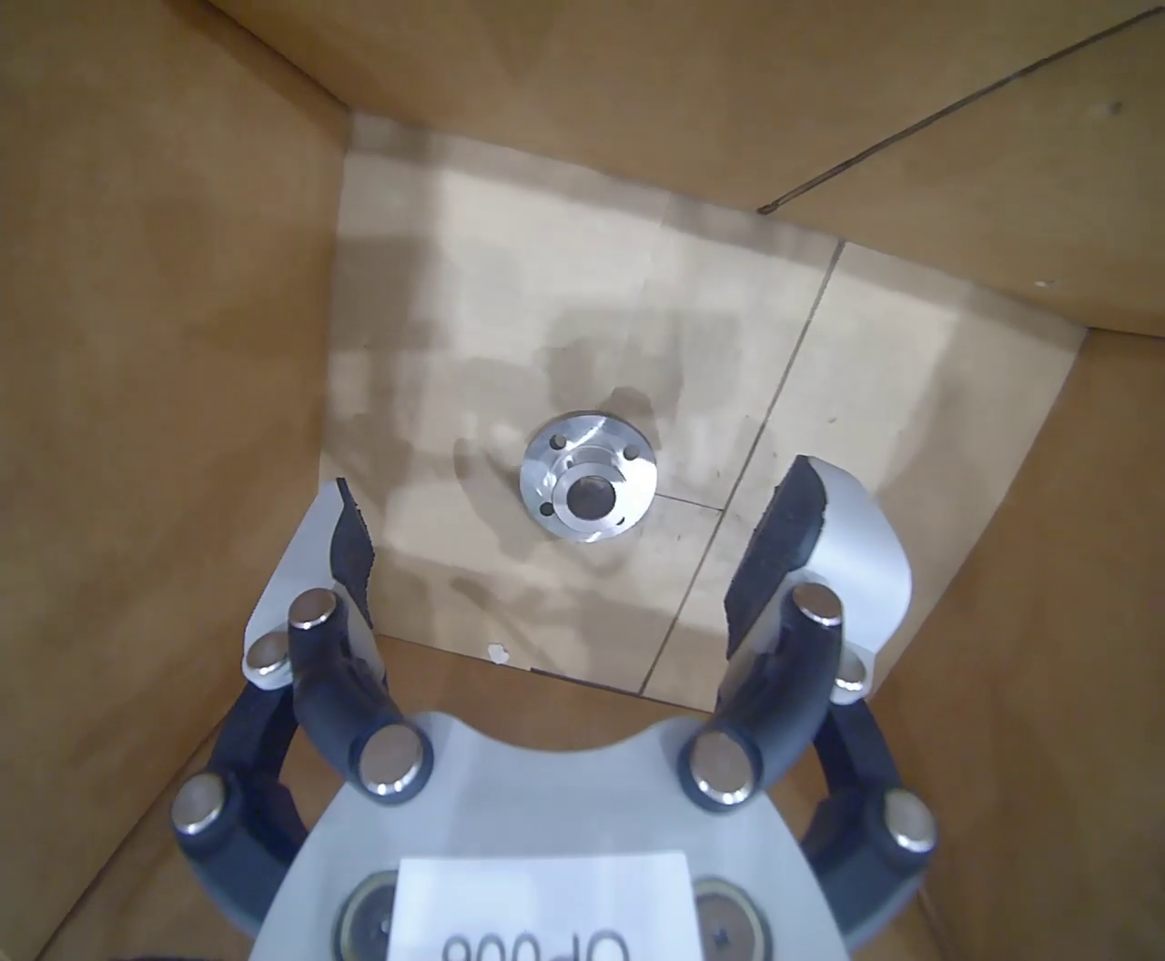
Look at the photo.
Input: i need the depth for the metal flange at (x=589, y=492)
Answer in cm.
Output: 18 cm
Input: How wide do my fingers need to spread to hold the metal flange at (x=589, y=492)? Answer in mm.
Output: 56 mm
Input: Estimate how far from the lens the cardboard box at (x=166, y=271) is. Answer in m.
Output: 0.09 m
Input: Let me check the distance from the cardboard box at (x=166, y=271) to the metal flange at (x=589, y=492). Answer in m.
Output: 0.14 m
